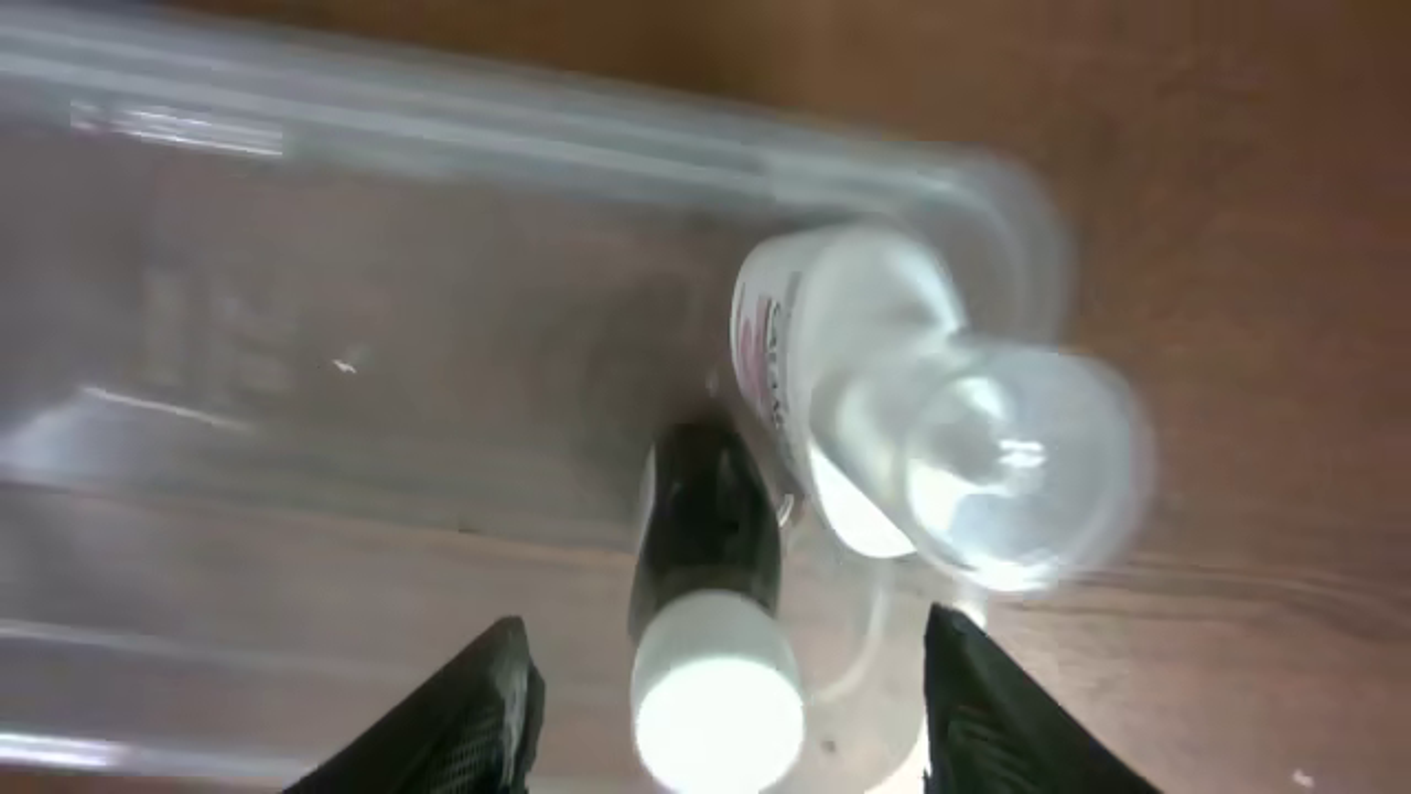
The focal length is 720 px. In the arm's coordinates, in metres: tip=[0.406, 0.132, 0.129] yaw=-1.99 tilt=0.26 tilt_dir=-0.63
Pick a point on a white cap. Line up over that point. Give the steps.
White cap: pixel (719, 711)
Where the gripper would land: (682, 492)
Offset right in the picture: about 0.004 m
Offset up in the picture: about -0.022 m
Picture right, in the arm's axes = (cos(yaw), sin(yaw)) = (cos(-1.99), sin(-1.99)) = (-0.407, -0.913)
Picture up, in the arm's axes = (-sin(yaw), cos(yaw)) = (0.913, -0.407)
Move = offset right * picture right + offset up * picture up = 0.004 * (-0.407, -0.913) + (-0.022) * (0.913, -0.407) = (-0.022, 0.005) m
Target = tip + move = (0.406, 0.132) + (-0.022, 0.005) = (0.384, 0.137) m
Length of the move = sqrt((-0.022)^2 + 0.005^2) = 0.023 m
Lined up to begin with (within 0.02 m)? 0.023 >= 0.02, so no
